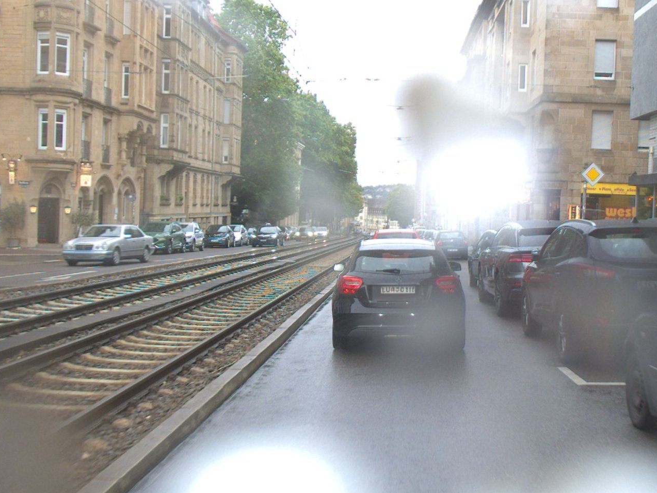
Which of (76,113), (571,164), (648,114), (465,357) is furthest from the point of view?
(76,113)

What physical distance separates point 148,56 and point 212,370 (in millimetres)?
44280

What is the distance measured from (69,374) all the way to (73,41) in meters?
34.3

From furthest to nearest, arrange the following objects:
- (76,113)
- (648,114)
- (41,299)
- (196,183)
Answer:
(196,183)
(76,113)
(648,114)
(41,299)

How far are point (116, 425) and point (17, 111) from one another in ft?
122

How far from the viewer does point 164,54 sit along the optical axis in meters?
56.8

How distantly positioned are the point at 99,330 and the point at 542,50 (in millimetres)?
31968

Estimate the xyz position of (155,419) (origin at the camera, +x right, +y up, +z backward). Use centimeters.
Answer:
(-145, -139, -711)

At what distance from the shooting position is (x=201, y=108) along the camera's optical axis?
6900cm

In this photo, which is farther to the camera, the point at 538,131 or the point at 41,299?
the point at 538,131

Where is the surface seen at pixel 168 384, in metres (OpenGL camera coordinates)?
(-1.65, -1.36, -8.75)

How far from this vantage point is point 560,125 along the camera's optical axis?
38834 millimetres

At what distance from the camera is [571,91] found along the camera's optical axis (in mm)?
38676

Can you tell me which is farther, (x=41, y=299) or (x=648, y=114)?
(x=648, y=114)

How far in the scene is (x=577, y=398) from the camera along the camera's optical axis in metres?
7.66

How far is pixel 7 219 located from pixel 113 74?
36.7 ft

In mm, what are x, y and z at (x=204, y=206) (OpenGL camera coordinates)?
(-10478, 3275, -71145)

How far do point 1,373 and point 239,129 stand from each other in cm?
7235

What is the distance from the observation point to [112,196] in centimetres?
4861

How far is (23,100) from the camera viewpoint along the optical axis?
134ft

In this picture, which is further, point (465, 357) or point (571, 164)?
point (571, 164)

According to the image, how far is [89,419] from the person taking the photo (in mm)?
6581

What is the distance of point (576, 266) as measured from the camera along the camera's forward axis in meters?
9.48
